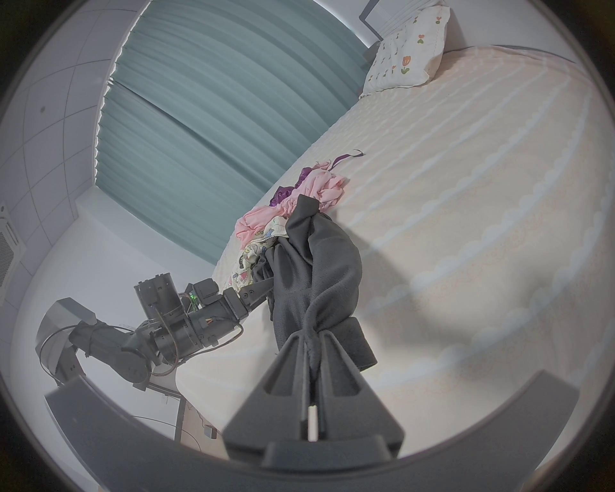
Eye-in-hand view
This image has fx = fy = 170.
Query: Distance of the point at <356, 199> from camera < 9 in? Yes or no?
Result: No
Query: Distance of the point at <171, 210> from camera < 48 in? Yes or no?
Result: No
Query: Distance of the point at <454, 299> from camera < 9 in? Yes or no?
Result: Yes
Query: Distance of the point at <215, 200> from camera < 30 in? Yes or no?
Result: No
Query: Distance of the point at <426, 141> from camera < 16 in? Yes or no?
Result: Yes
